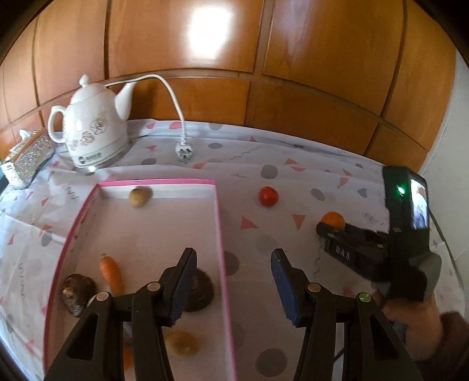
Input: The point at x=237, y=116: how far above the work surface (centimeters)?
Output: 4.8 centimeters
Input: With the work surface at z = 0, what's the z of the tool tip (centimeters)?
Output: 6.5 centimeters
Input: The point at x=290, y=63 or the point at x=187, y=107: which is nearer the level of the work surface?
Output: the point at x=187, y=107
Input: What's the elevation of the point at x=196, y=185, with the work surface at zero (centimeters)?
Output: 2.6 centimeters
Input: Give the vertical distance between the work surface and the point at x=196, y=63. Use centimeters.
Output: 17.3 centimeters
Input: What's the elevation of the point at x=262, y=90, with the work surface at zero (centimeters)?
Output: 12.3 centimeters
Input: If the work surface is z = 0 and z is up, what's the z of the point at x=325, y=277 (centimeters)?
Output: 0.0 centimeters
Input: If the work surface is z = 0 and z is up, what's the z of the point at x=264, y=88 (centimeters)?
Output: 12.8 centimeters
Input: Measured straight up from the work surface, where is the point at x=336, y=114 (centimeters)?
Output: 11.6 centimeters
